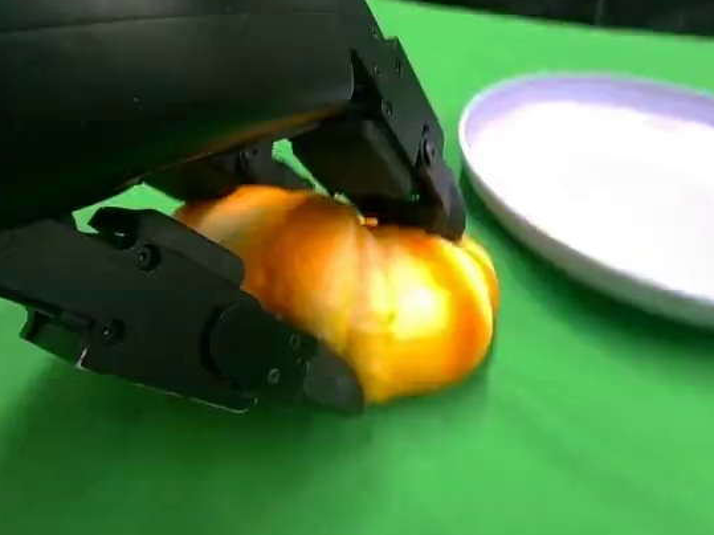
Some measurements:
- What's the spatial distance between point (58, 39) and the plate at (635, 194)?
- roughly 238 mm
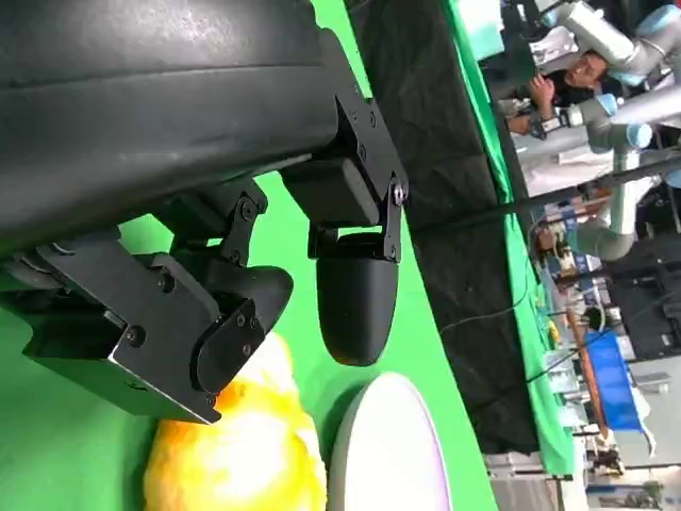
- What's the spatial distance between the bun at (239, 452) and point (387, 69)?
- roughly 940 mm
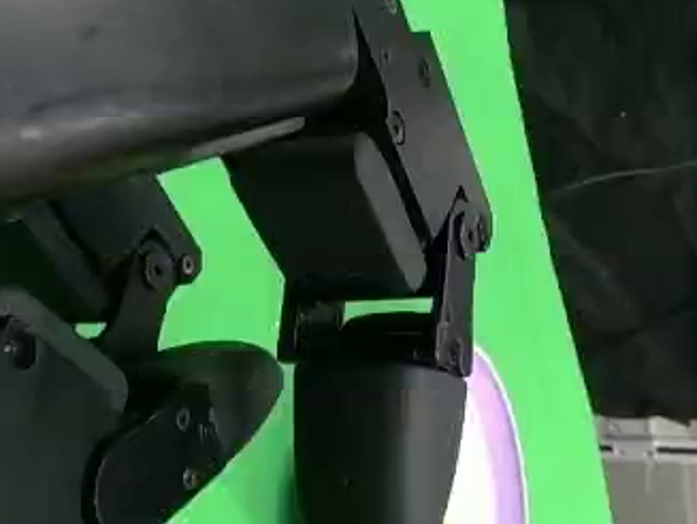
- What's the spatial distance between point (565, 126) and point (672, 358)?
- roughly 342 mm
